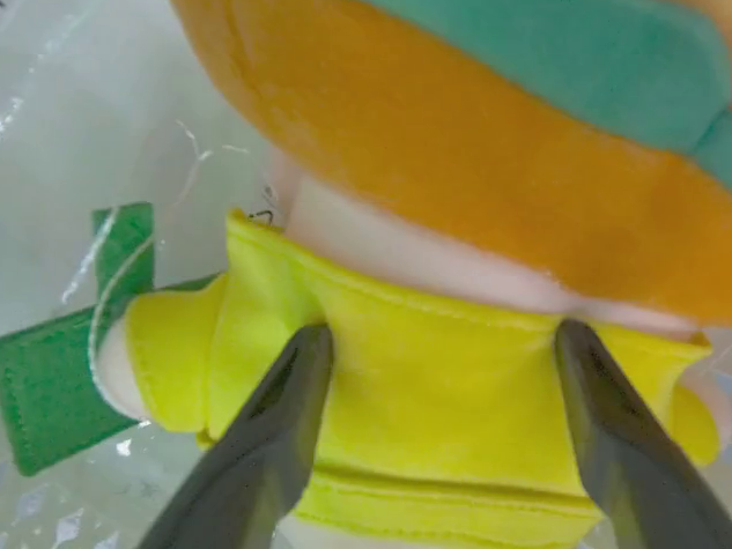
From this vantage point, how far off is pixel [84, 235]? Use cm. 16.4 cm
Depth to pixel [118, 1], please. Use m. 0.143 m
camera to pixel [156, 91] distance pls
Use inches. 5.9 in
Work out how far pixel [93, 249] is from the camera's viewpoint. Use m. 0.165 m
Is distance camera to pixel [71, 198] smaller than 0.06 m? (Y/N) N
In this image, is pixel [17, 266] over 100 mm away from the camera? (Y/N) Y
